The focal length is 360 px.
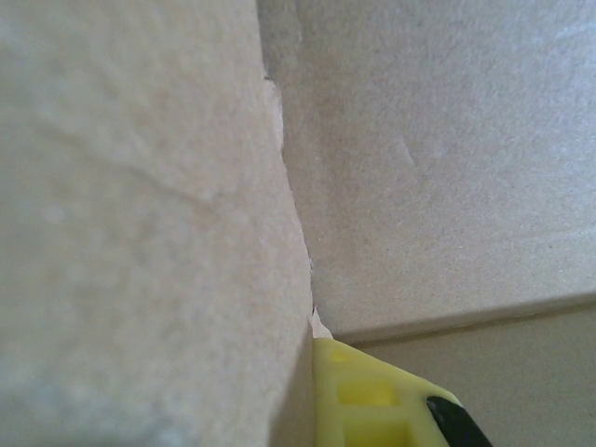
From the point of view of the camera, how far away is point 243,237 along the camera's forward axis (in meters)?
0.063

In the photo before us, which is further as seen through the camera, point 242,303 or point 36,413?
point 242,303

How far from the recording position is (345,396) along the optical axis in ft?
0.234

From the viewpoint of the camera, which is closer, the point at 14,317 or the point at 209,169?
the point at 14,317

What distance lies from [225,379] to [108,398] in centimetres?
1.7

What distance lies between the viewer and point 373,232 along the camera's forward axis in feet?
0.455

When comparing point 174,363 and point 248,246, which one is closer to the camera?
point 174,363

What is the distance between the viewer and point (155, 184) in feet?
0.149

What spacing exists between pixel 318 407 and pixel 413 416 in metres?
0.016

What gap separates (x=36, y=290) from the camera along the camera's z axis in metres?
0.033

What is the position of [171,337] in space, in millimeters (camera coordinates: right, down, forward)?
(-16, 14, 44)

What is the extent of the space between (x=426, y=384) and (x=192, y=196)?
54mm

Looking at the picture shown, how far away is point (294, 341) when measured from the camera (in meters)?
0.075

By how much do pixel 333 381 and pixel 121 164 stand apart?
0.054 meters

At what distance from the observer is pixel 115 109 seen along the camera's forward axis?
42mm

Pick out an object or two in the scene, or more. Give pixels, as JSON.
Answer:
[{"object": "box", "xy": [447, 159]}]

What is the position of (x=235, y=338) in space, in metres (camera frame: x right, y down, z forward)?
(-0.010, 0.017, 0.055)

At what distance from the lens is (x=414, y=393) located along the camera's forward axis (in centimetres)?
6.4
